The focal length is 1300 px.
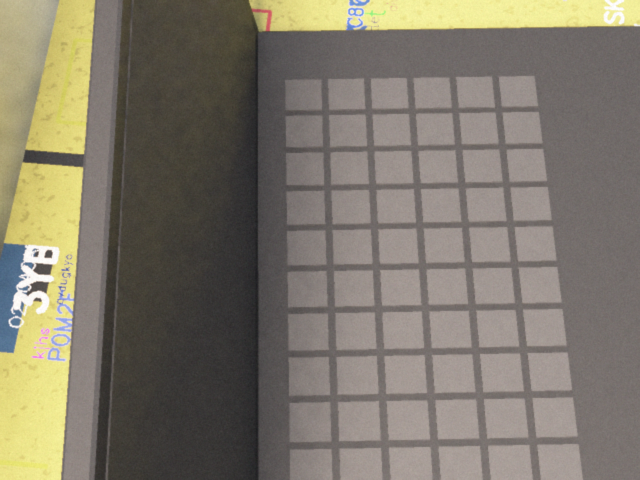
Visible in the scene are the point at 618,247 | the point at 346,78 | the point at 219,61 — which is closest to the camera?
the point at 219,61

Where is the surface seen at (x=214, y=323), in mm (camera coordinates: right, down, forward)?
(-36, 28, 439)

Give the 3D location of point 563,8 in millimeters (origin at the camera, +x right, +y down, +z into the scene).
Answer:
(115, -109, 614)

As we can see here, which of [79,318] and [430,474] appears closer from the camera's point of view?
[79,318]

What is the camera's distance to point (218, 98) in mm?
482

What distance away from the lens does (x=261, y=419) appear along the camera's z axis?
1.660 ft

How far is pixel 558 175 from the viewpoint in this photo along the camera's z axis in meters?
0.56

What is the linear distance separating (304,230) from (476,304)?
0.08m

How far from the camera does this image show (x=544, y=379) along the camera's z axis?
51.3cm

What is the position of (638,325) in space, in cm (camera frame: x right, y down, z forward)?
(12.8, 3.4, 52.6)

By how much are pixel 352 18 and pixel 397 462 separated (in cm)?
22.1

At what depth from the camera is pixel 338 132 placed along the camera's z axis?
0.57 metres

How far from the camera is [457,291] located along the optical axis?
531 mm

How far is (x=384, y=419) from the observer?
19.94 inches

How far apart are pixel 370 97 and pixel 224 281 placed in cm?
14.9

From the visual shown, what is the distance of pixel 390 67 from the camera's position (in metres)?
0.58

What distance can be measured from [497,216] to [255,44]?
0.438 feet

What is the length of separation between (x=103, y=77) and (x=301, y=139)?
0.730 ft

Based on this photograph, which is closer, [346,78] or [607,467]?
[607,467]

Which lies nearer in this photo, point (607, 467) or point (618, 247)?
point (607, 467)

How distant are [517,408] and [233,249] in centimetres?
12.8

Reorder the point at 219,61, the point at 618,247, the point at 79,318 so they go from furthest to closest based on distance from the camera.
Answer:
1. the point at 618,247
2. the point at 219,61
3. the point at 79,318

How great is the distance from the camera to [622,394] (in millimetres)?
512
